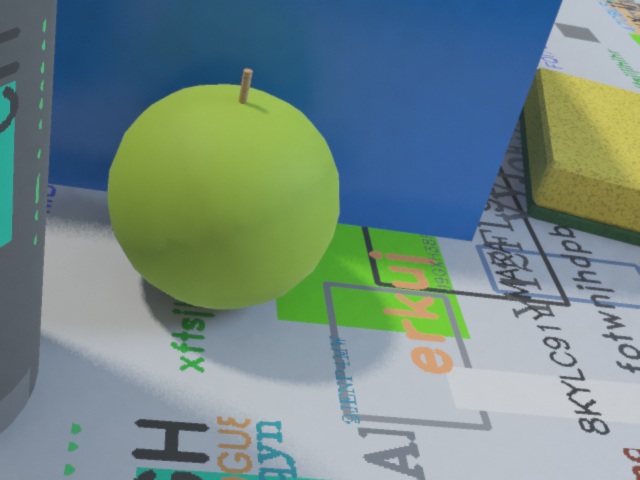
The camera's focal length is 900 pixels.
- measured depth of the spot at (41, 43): 177 mm
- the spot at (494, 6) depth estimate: 300 mm
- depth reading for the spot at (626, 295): 347 mm
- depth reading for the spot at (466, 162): 334 mm
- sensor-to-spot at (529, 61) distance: 312 mm
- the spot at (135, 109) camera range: 312 mm
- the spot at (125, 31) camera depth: 295 mm
